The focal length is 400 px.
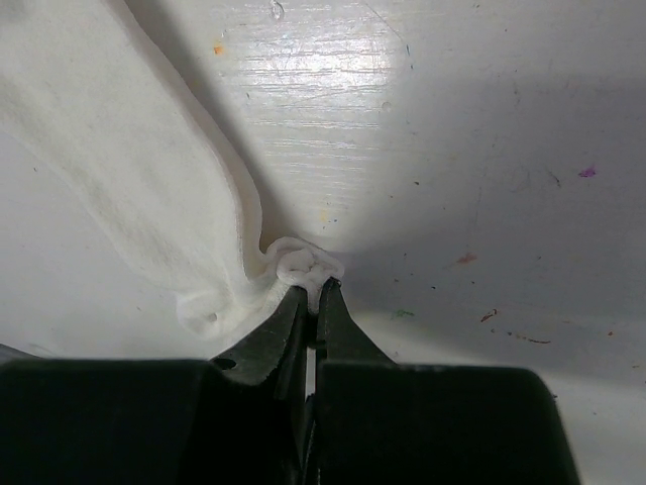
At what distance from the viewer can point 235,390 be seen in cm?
4.3

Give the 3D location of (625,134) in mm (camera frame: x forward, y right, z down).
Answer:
(84, 63, -23)

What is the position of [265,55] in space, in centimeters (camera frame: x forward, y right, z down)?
(10.0, -1.7, -4.7)

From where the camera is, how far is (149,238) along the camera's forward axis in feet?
0.555

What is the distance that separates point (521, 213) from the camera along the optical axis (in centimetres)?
10.6

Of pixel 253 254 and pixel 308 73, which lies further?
pixel 253 254

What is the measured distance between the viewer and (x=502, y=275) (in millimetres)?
122

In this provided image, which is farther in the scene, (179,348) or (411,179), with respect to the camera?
(179,348)

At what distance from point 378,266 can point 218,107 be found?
0.073 meters

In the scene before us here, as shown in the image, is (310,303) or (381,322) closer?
(310,303)

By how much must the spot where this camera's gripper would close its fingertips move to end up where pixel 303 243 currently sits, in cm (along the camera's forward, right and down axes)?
(-0.6, -0.5, -1.8)

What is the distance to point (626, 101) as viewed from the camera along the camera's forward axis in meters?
0.080

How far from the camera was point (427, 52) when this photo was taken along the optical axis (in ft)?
0.284

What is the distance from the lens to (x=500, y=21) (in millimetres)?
78

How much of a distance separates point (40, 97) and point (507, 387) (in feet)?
0.557

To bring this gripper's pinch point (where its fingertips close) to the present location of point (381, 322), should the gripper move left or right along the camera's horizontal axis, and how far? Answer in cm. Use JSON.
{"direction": "right", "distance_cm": 2.6}

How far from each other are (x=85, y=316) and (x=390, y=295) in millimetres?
246

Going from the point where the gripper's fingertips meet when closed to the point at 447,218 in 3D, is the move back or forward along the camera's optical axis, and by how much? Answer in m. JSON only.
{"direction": "back", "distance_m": 0.034}

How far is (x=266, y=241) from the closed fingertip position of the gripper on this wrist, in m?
0.026

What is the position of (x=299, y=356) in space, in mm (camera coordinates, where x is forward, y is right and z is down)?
(82, -7, 24)

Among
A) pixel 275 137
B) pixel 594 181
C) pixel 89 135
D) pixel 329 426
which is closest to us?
pixel 329 426

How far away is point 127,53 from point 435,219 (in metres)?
0.100

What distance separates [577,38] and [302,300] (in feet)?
0.299

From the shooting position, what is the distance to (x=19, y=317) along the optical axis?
0.351 meters

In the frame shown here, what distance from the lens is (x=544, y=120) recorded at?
0.088 m

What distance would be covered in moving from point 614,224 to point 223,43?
0.109 meters

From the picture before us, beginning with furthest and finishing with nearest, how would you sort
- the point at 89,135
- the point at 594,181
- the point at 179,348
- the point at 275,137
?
the point at 179,348
the point at 89,135
the point at 275,137
the point at 594,181
